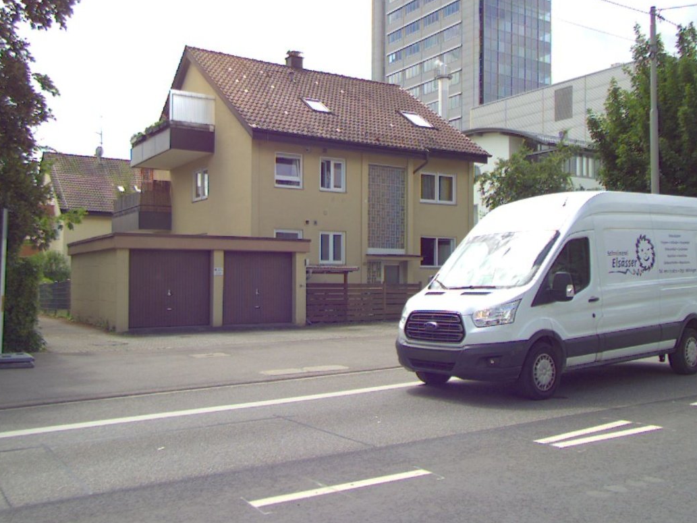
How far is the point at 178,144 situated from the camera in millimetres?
25579

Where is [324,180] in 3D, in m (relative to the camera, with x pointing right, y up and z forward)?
(-0.97, 3.09, 26.30)

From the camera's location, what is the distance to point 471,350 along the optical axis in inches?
349

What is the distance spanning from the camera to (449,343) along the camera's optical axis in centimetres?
920

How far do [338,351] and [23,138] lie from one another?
6.82 m

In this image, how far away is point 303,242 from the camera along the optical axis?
20697mm

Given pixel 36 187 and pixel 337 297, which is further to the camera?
pixel 337 297

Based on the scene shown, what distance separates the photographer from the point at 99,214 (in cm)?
4587

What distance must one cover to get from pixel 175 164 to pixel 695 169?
20944mm

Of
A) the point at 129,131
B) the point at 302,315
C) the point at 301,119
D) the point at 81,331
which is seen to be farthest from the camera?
the point at 129,131

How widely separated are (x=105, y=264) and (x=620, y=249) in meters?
13.4

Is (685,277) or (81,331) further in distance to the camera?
(81,331)

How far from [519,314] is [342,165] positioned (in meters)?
18.0

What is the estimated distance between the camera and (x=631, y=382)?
9.52 m

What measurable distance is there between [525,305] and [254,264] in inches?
488

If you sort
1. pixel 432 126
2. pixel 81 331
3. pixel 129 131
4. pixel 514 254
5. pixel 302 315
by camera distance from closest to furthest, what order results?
pixel 514 254
pixel 81 331
pixel 302 315
pixel 129 131
pixel 432 126

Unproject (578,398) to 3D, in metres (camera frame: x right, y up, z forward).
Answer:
(2.70, -1.56, 8.16)

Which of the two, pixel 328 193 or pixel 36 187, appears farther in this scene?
pixel 328 193

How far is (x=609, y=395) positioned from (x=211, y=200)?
20.1 meters

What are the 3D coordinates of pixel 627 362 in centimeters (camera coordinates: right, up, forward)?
(463, -161, 1159)

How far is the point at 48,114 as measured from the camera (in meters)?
13.7

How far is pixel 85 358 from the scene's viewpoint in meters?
11.6

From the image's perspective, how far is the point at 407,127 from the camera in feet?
94.2
